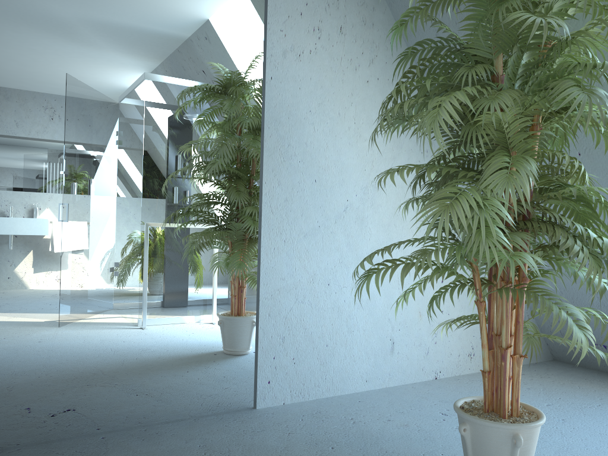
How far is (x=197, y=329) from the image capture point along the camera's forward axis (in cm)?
230

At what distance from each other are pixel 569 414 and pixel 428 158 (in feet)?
4.83

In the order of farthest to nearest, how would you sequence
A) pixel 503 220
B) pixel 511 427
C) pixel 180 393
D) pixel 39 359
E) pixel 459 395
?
pixel 459 395, pixel 180 393, pixel 39 359, pixel 503 220, pixel 511 427

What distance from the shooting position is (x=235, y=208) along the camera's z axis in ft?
7.84

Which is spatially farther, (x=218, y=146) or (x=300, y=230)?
(x=300, y=230)

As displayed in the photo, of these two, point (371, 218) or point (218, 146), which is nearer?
point (218, 146)

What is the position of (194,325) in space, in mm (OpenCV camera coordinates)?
(-478, 424, 2298)

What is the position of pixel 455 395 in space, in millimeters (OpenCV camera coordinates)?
(784, 868, 2733)

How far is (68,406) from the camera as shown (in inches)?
80.3

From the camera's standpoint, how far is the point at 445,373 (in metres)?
3.06

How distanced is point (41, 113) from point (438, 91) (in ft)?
4.76

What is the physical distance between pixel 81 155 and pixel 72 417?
102cm

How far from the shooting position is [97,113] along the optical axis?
2083 mm

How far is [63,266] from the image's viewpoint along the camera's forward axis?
6.65 ft

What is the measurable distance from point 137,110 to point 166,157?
222mm

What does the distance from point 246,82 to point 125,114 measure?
57 cm

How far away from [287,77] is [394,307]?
4.36 ft

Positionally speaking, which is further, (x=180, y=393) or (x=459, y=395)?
(x=459, y=395)

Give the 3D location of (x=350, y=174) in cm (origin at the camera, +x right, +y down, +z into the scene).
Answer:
(24, -27, 270)

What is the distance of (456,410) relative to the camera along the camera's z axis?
1726mm

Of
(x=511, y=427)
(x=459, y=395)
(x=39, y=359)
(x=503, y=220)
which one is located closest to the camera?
(x=511, y=427)

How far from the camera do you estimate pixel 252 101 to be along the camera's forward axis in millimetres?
2429

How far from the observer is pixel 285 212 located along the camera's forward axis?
2507 millimetres
